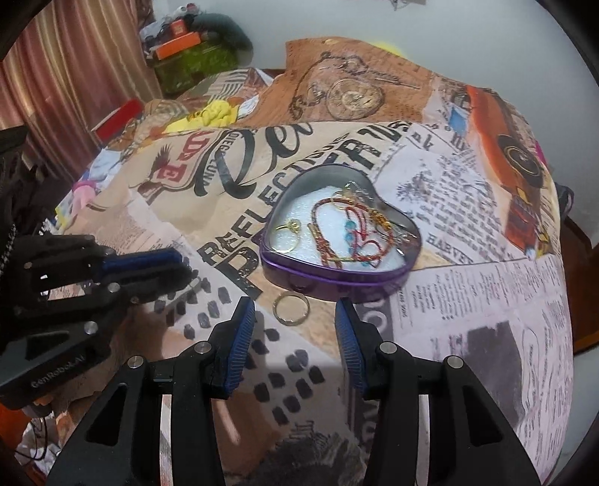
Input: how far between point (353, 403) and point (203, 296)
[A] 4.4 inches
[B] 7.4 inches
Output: A
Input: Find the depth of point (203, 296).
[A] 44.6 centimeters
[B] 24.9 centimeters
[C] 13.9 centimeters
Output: C
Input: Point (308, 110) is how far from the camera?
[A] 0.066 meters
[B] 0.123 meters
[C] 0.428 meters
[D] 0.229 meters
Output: C
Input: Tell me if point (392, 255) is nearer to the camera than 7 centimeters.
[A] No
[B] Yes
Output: A
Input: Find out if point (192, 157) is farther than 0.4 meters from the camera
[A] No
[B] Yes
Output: A
